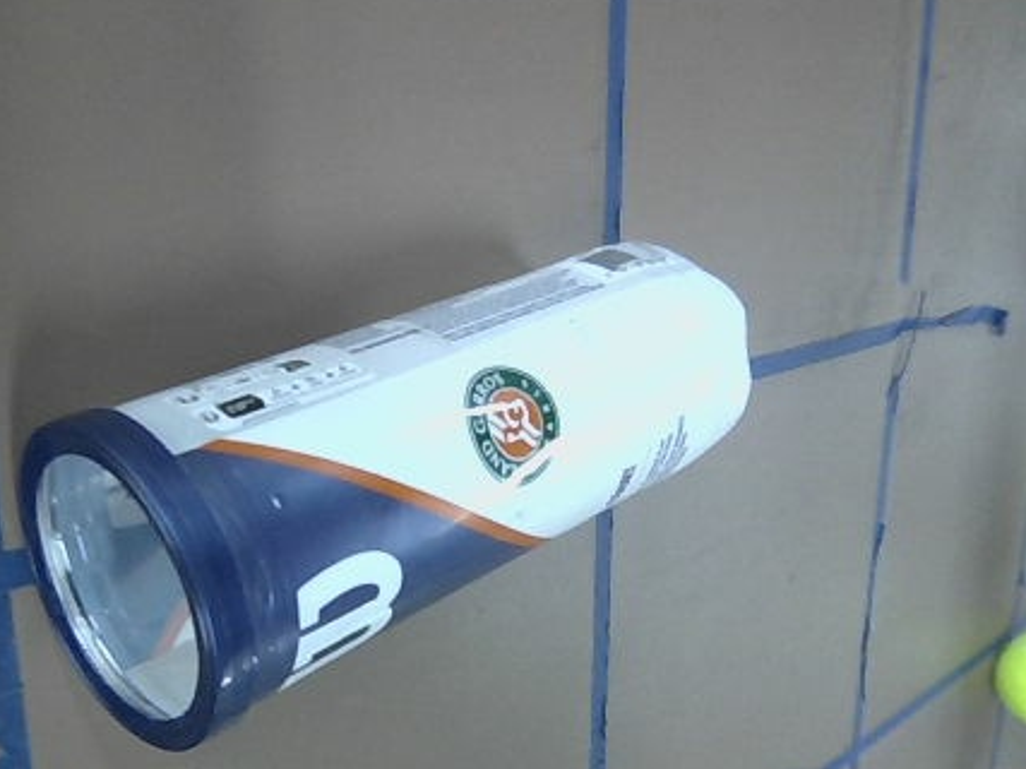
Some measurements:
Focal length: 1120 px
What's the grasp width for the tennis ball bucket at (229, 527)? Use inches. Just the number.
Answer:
2.6
